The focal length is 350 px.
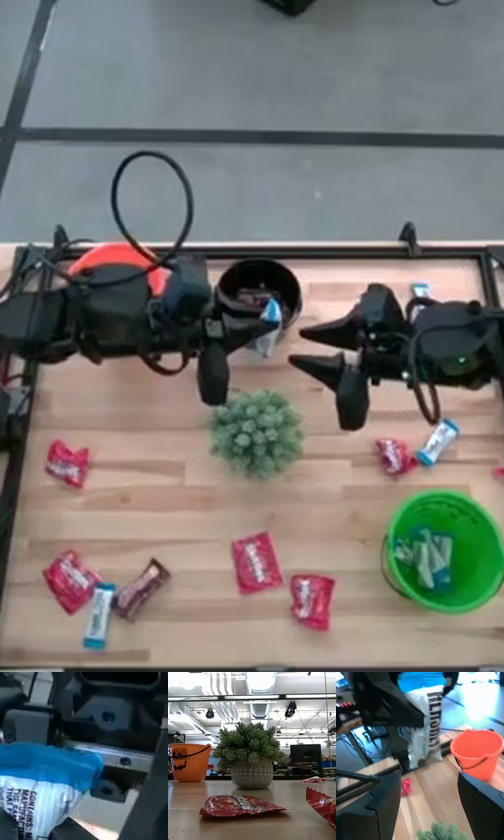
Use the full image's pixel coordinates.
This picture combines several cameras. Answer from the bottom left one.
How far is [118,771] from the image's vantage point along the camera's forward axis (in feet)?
0.677

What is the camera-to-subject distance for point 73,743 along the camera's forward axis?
0.686ft

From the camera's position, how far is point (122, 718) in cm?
19.9

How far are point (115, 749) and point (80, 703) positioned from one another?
0.032 m

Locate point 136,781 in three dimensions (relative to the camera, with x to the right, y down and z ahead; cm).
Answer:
(2.8, 1.4, 21.1)

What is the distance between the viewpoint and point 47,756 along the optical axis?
87 mm

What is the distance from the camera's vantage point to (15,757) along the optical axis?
0.086 m

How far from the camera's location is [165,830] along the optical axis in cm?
16.7

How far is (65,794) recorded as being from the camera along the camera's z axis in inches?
3.44

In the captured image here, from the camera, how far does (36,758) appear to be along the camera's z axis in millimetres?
86

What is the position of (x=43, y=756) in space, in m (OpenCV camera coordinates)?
(-0.010, 0.000, 0.087)
